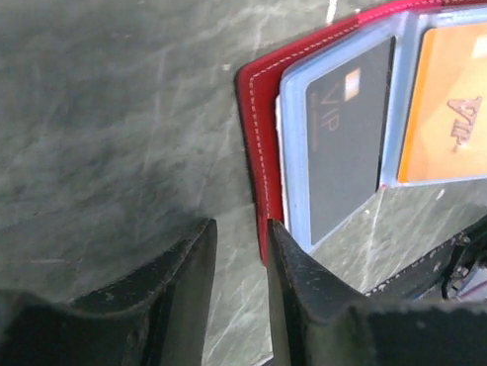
Operator: How far should you strafe to line up with the dark VIP card at pixel column 347, row 100? A rough figure will do. Tell me briefly.
Robot: 0.03 m to the right, approximately.
Operator: Operator check: the gold VIP card at pixel column 478, row 70 left or right of TCP? Answer in a sentence.
Robot: I'd say right.
Operator: How far does the red card holder at pixel column 259, row 78 sit from the gripper fingertips? A rough figure will do. Answer in a sentence.
Robot: The fingertips are 0.06 m from the red card holder at pixel column 259, row 78.
Operator: What's the remaining forward stroke to the gold VIP card at pixel column 478, row 70? A rough figure will do. Tell me briefly.
Robot: 0.06 m or so.
